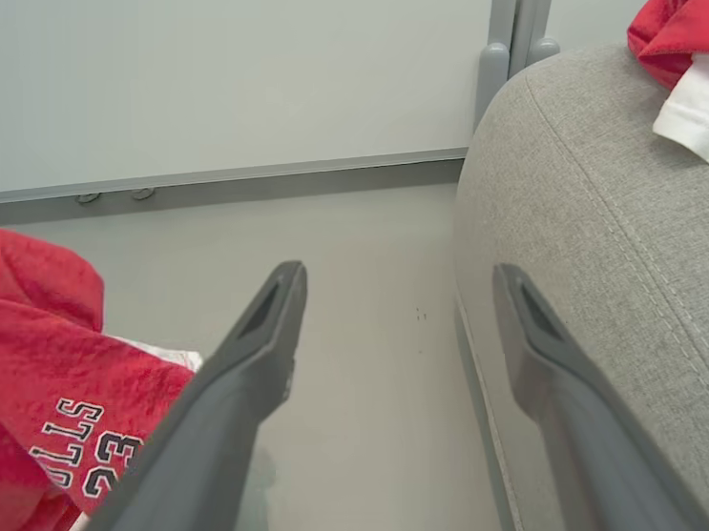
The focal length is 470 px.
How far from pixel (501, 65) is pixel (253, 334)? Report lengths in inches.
24.5 inches

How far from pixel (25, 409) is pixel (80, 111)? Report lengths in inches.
21.1 inches

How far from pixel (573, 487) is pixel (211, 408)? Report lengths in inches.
2.2 inches

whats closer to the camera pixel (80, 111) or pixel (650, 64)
pixel (650, 64)

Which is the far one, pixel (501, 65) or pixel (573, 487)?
pixel (501, 65)

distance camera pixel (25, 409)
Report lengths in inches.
9.3 inches

